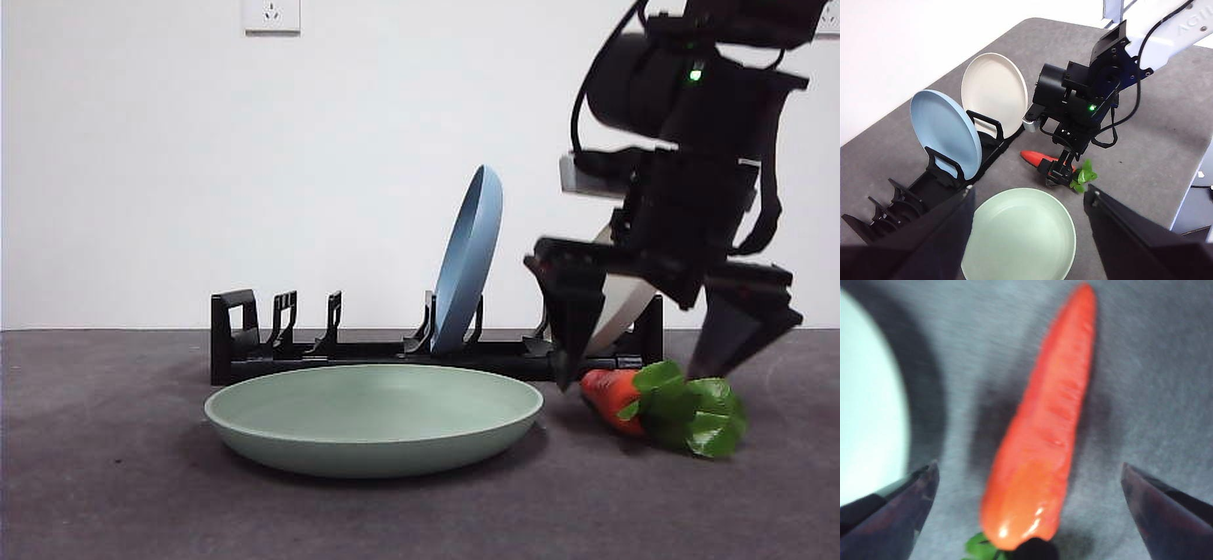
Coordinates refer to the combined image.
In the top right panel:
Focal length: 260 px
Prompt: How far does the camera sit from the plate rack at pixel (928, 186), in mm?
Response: 588mm.

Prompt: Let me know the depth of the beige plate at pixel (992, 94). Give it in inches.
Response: Depth: 25.4in.

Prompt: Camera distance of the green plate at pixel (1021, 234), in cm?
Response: 48.1cm.

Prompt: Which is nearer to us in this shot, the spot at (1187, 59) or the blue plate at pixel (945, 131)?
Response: The blue plate at pixel (945, 131) is closest.

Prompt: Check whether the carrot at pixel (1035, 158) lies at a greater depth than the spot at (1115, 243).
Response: Yes

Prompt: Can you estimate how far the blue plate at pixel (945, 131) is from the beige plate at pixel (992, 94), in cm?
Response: Roughly 15.2cm.

